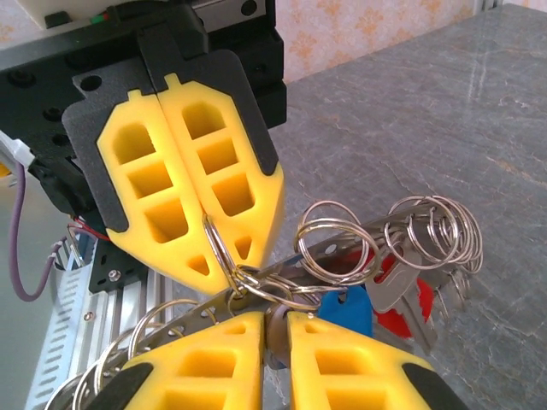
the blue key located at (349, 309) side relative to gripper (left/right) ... right
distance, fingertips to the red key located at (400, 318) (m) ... 0.051
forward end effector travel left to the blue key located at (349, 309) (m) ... 0.009
